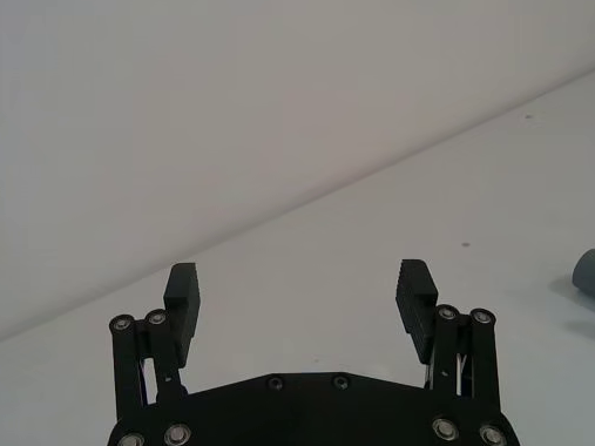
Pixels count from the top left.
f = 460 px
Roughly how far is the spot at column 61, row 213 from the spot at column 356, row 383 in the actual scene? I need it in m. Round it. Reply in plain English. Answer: My estimate is 0.35 m.
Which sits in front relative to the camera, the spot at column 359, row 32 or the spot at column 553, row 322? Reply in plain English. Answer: The spot at column 553, row 322 sits closer.
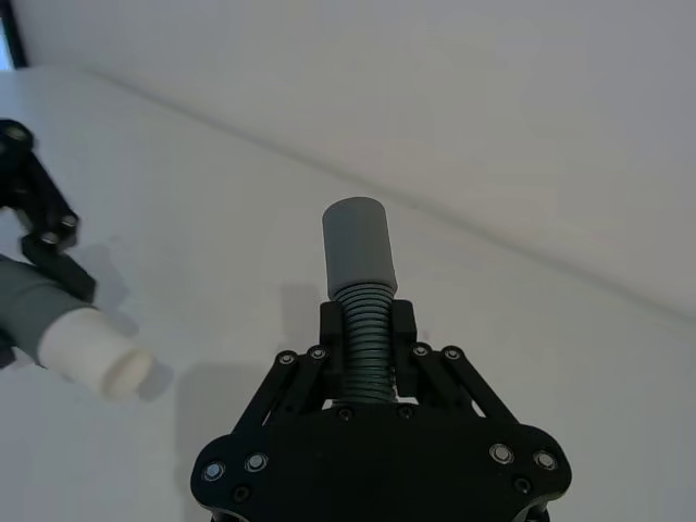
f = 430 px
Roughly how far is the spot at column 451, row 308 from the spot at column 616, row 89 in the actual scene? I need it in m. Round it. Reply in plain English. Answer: My estimate is 0.23 m.
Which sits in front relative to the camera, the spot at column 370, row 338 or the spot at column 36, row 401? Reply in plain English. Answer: The spot at column 370, row 338 sits closer.
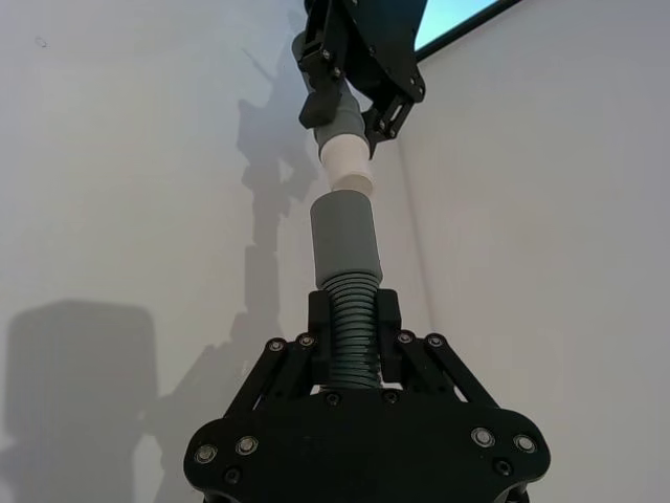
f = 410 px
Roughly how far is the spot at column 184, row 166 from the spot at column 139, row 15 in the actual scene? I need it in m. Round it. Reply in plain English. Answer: My estimate is 0.11 m.
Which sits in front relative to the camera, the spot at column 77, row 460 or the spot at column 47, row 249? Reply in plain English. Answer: The spot at column 77, row 460 sits closer.
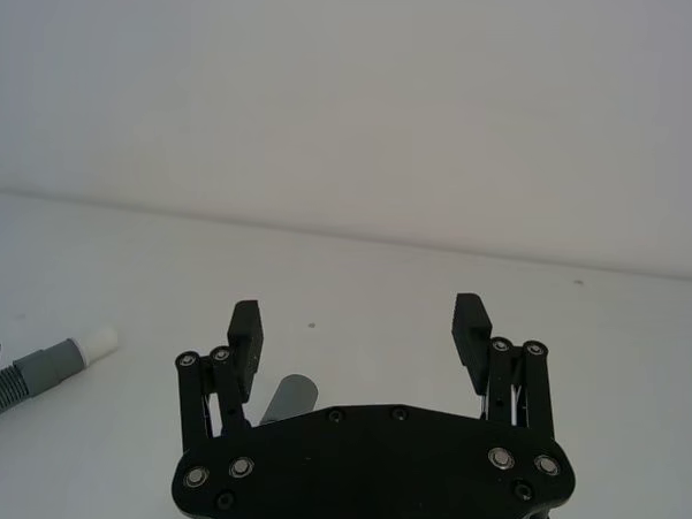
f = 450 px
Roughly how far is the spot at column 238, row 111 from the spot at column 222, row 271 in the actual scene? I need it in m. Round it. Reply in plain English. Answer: My estimate is 0.16 m.
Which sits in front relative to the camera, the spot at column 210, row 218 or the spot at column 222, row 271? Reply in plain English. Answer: The spot at column 222, row 271 sits closer.
